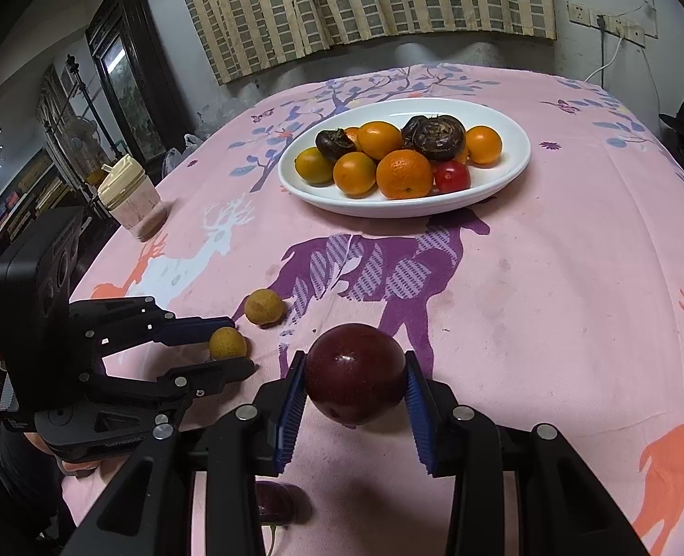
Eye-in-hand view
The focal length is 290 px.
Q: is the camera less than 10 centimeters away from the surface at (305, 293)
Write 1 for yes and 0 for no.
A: 0
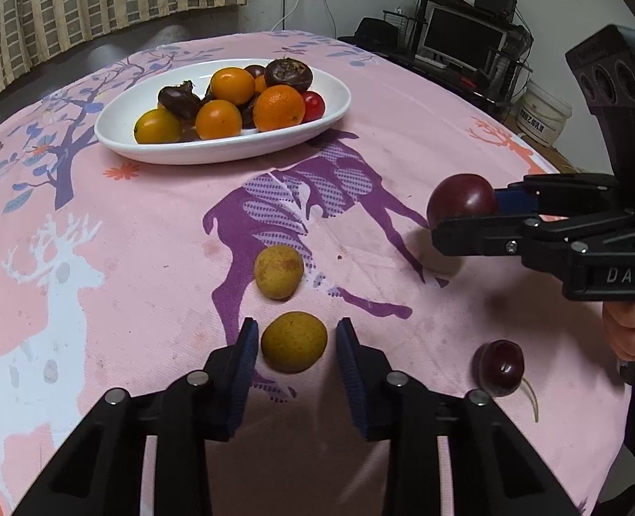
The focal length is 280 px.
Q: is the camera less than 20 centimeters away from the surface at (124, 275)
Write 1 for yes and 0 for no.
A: 1
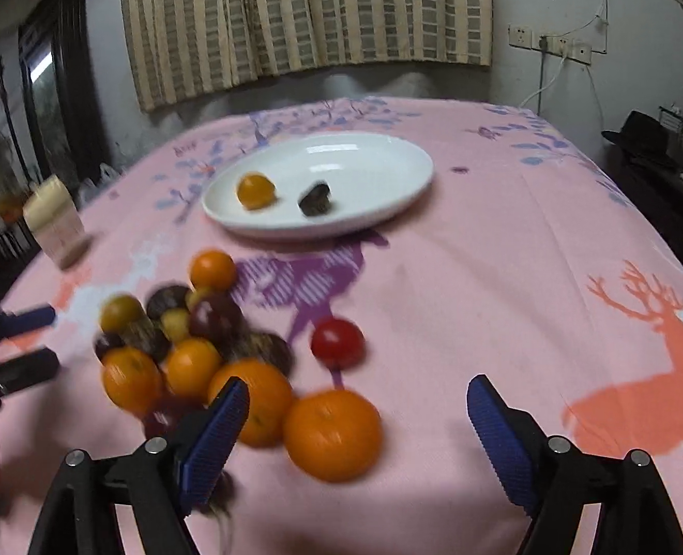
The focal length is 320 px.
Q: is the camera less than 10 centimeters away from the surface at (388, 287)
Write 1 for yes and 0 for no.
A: 0
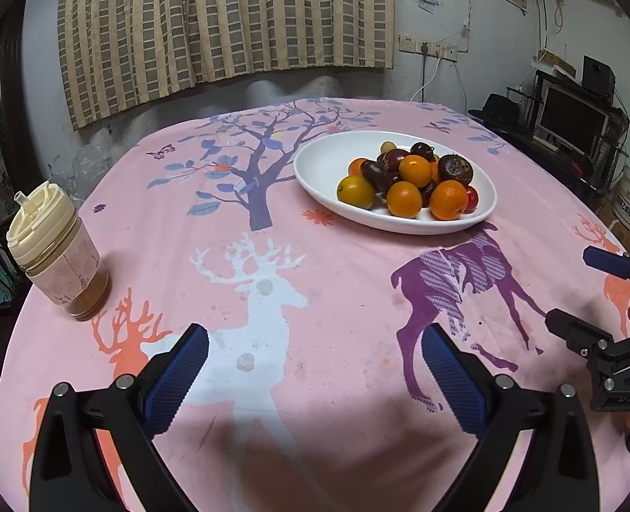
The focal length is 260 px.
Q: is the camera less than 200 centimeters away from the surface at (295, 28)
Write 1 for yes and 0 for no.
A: 1
